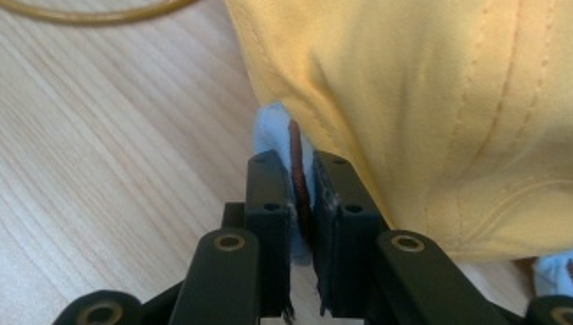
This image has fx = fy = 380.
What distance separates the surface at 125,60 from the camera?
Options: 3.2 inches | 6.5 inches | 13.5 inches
6.5 inches
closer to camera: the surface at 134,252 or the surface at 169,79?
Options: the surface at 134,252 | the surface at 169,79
the surface at 134,252
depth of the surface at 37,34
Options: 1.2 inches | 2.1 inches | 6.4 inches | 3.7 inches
6.4 inches
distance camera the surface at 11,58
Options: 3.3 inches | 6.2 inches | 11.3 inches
6.2 inches
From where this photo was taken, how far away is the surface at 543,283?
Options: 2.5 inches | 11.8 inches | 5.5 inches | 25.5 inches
5.5 inches
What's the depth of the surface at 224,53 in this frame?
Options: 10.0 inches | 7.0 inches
7.0 inches
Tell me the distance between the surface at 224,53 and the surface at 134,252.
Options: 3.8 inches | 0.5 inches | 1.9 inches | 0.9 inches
3.8 inches
